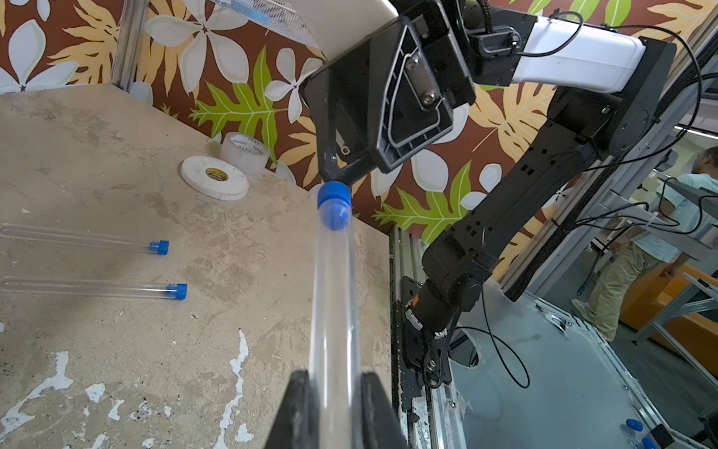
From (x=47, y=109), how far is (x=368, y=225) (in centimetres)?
62.8

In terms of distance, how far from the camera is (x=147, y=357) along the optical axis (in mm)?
319

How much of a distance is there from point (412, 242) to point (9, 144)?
733 millimetres

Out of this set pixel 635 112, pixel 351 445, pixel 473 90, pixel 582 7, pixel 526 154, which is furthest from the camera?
pixel 582 7

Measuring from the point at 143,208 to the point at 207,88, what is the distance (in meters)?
0.410

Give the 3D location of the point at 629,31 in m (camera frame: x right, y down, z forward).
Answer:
(0.493, -0.332, 0.648)

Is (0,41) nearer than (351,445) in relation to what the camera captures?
No

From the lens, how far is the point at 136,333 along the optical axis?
0.330 m

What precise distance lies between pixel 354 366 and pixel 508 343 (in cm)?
68.2

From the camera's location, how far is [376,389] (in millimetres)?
81

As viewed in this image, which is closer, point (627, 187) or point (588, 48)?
point (588, 48)

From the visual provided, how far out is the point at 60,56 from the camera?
1.929 ft

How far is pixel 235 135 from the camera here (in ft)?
2.266

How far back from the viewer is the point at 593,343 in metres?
0.896

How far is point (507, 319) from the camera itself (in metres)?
0.762

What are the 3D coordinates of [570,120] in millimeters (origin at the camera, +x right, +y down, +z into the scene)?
(267, -126, 453)

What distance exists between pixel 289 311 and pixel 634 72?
1.575 feet

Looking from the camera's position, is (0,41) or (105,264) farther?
(0,41)

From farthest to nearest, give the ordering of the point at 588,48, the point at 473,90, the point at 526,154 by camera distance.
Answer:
the point at 526,154, the point at 588,48, the point at 473,90

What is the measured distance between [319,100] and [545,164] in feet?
1.220

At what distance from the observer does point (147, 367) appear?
0.312 metres

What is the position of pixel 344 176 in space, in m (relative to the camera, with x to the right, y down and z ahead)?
(-0.008, -0.024, 0.178)

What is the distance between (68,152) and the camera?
0.471 m
